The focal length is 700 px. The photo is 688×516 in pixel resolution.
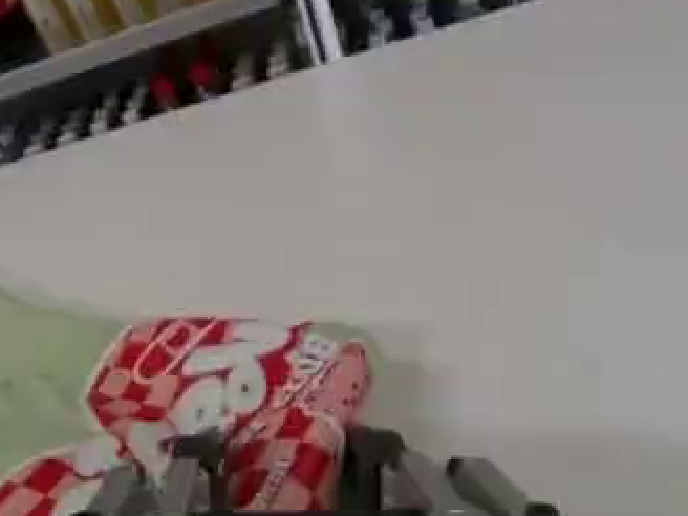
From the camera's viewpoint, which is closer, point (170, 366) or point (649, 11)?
point (170, 366)

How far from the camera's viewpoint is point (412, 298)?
287 millimetres

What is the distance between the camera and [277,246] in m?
0.348

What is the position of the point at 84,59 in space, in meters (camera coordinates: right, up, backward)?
(-0.459, 0.350, -1.211)

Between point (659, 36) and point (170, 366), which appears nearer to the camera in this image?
point (170, 366)

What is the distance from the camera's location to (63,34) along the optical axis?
47.81 inches

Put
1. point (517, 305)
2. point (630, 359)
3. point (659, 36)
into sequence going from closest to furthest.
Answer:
1. point (630, 359)
2. point (517, 305)
3. point (659, 36)

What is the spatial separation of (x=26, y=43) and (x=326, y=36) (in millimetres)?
559

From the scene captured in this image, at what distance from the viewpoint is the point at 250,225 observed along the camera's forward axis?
37.3 cm

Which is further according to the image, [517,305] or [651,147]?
[651,147]

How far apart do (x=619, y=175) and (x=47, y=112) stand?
142.8 cm

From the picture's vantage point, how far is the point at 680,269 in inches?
10.34

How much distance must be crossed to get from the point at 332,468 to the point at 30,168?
0.450 meters

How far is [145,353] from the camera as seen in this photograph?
26.2 centimetres

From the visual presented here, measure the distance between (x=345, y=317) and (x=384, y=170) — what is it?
0.398ft

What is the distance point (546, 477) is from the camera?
8.02 inches

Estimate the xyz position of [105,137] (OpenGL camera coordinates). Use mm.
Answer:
(-194, 98, -555)

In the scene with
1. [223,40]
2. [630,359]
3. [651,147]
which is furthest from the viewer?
[223,40]

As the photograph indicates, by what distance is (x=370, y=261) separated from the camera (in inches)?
12.47

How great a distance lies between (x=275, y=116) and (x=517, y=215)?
0.742ft

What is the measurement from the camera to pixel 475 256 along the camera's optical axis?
0.984 feet

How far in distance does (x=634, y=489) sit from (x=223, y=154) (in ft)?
1.113

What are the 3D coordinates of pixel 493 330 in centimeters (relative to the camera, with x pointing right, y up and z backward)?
(5.4, -2.7, -26.0)
